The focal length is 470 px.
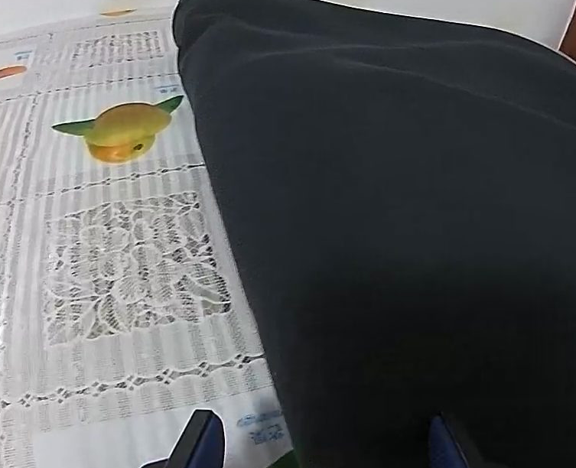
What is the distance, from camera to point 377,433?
0.12 m

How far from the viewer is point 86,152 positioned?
262 millimetres

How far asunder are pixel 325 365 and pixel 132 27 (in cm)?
40.5

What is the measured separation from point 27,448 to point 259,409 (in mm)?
88

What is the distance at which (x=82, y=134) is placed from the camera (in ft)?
0.90

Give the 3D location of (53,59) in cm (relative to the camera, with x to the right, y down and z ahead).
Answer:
(-20.6, -15.9, 35.9)

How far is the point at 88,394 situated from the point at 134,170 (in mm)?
134

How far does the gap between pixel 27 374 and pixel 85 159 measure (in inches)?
5.52

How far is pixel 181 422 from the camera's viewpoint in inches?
5.99

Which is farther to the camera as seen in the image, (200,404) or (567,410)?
(200,404)

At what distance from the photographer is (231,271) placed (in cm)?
20.5

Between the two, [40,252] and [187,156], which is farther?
[187,156]

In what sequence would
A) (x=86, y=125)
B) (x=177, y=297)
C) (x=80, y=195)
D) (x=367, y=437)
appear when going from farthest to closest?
(x=86, y=125) > (x=80, y=195) > (x=177, y=297) > (x=367, y=437)

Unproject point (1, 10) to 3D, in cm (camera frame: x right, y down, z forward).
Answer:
(-29.5, -24.0, 37.9)

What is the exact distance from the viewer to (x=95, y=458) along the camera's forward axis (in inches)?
5.44

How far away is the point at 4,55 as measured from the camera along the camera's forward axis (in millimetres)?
366

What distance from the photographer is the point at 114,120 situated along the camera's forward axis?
289 mm

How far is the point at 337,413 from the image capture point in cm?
12.3

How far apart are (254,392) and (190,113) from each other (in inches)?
7.84

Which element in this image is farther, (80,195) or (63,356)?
(80,195)

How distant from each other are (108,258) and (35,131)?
0.461ft

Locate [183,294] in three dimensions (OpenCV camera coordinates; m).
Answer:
(-0.044, 0.025, 0.194)

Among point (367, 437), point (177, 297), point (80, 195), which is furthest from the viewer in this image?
point (80, 195)
